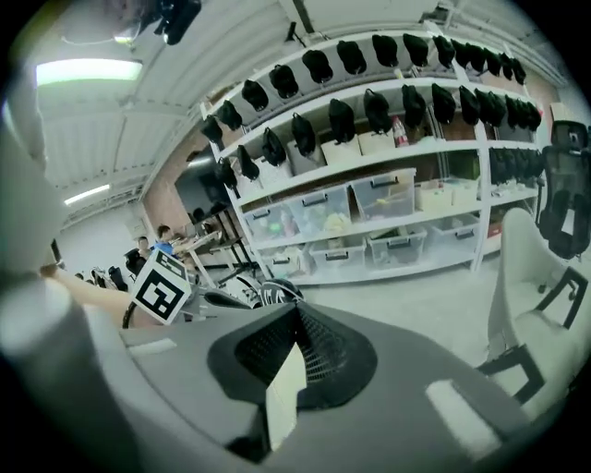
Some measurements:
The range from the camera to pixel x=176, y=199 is 2.456 m.
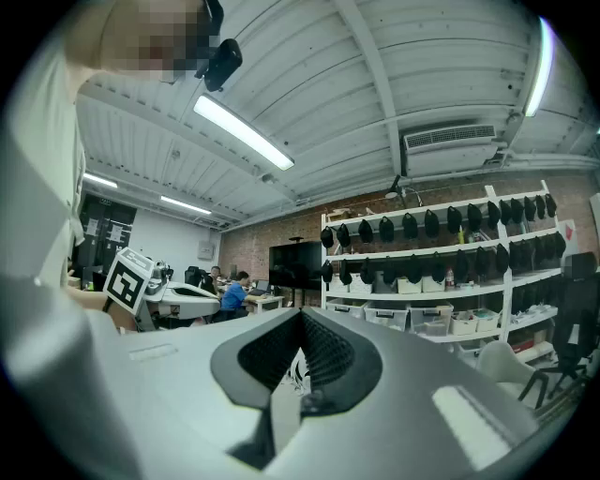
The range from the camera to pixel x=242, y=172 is 2.041 m.
